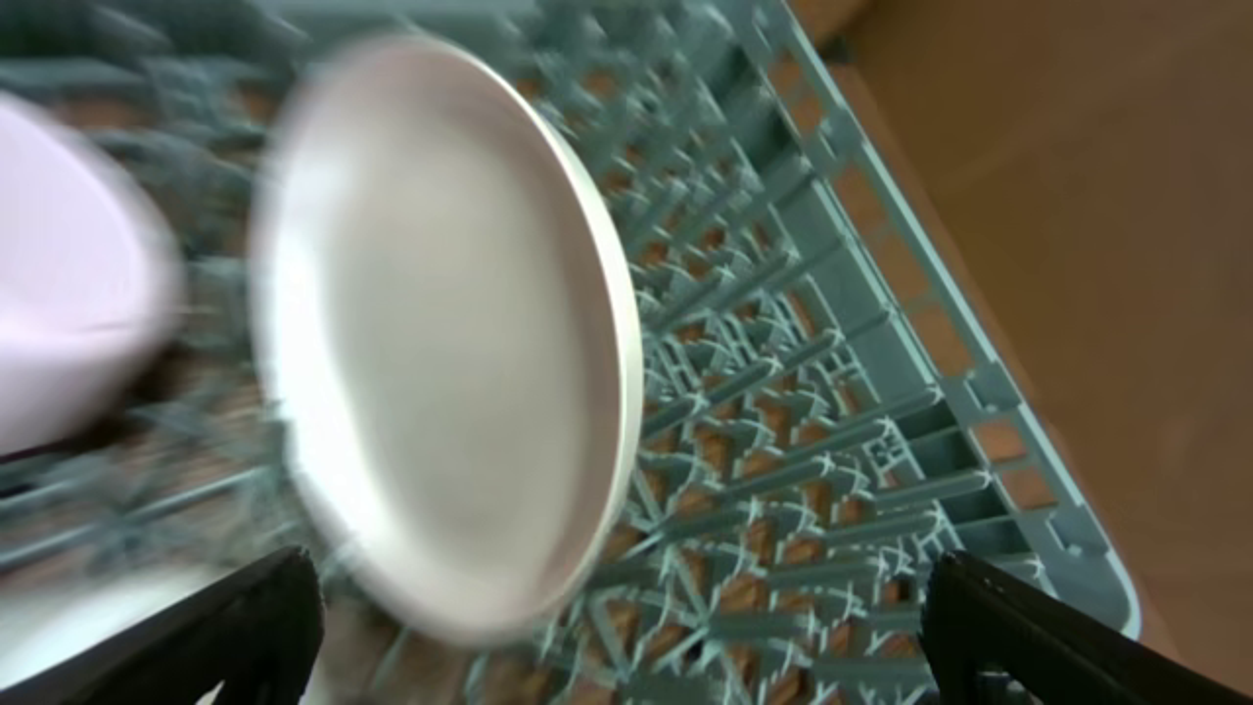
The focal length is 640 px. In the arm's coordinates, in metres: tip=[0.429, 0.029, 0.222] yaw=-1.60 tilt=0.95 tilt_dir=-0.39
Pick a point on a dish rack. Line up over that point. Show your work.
Dish rack: at (846, 449)
Where the gripper would land: (425, 615)
Error right in the image ~ 0.265 m
Error up in the image ~ 0.108 m
Image right, in the arm's axes = (cos(yaw), sin(yaw)) = (cos(-1.60), sin(-1.60)) = (-0.029, -1.000)
Image up, in the arm's axes = (-sin(yaw), cos(yaw)) = (1.000, -0.029)
Move = error right * image right + error up * image up = 0.265 * (-0.029, -1.000) + 0.108 * (1.000, -0.029) = (0.100, -0.268) m
New position = tip + move = (0.429, 0.029) + (0.100, -0.268) = (0.529, -0.239) m
Length of the move = sqrt(0.100**2 + (-0.268)**2) = 0.286 m
Lined up before moving (within 0.02 m)? 0.286 >= 0.02, so no
